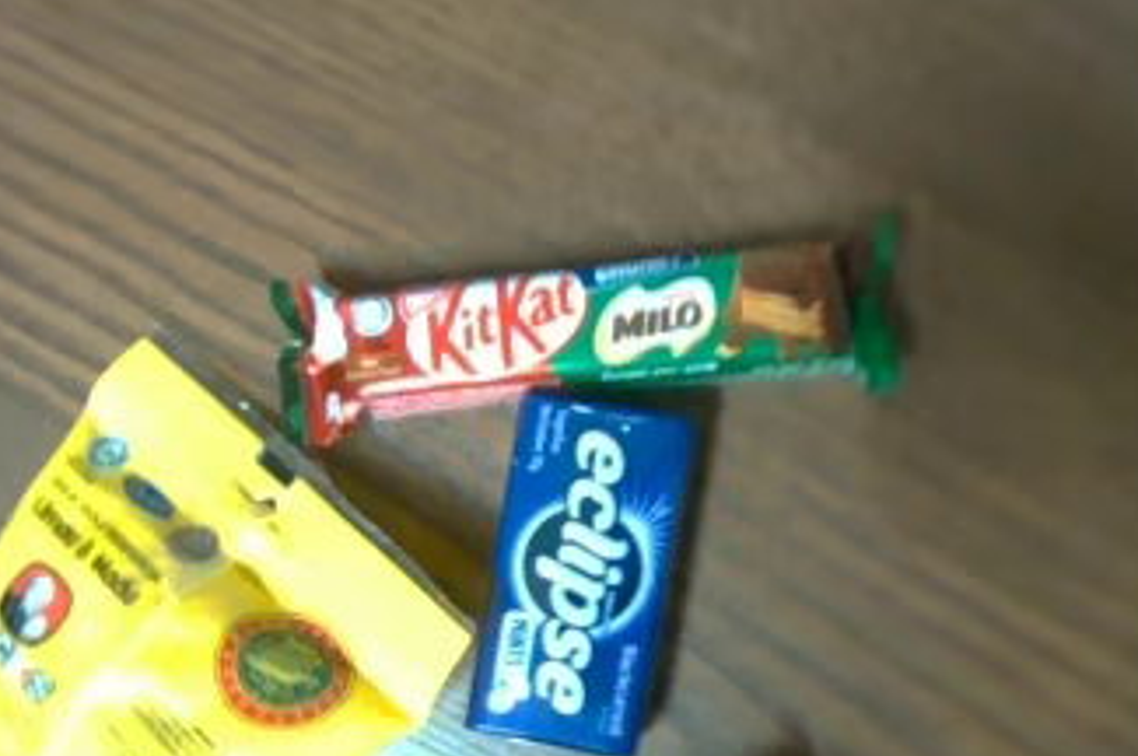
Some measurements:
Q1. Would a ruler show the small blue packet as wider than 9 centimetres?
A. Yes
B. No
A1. B

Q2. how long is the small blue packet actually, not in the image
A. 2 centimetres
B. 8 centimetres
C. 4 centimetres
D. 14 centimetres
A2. B

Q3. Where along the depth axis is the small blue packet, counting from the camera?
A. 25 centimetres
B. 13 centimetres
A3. A

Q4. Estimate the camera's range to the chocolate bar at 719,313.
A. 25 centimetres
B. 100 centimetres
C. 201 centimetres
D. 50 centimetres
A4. A

